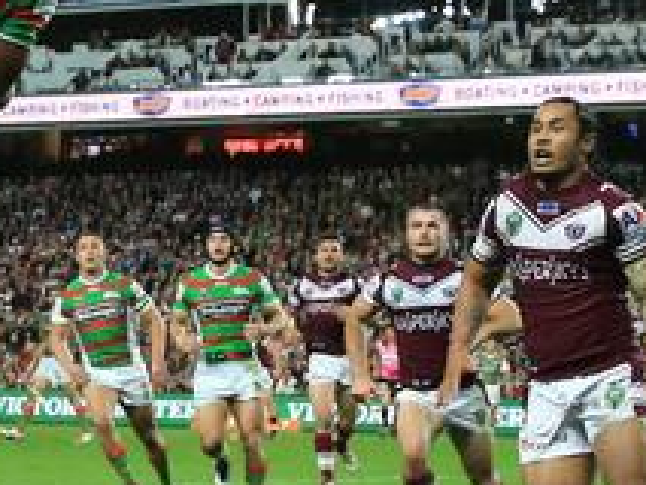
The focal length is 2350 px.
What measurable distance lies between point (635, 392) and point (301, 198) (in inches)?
1514

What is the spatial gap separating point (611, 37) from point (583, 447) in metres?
35.3

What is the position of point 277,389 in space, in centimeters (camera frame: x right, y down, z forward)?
(-81, 262, 4197)

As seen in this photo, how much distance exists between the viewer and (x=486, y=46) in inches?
1820

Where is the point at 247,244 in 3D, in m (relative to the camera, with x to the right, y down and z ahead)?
(-1.54, 0.03, 47.86)

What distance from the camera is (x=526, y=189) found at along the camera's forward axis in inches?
427

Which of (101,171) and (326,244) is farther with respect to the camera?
(101,171)

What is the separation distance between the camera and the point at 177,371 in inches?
1726

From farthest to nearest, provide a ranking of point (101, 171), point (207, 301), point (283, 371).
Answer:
point (101, 171), point (283, 371), point (207, 301)

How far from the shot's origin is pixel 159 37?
166 feet

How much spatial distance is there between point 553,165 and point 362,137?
130 ft

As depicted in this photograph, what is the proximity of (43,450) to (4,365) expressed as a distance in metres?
12.6

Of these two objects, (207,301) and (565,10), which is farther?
(565,10)

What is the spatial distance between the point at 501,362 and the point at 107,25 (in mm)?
17246

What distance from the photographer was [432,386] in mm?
16570

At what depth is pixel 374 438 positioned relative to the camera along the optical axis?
131 ft

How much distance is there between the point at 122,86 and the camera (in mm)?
48624

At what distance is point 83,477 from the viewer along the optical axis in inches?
1024

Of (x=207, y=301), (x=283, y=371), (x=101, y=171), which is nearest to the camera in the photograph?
(x=207, y=301)

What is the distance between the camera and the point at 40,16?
28.3 feet

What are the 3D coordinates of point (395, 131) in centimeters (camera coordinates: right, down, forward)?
(153, -234, 5009)

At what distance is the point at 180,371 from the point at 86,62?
932 centimetres

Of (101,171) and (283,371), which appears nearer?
(283,371)
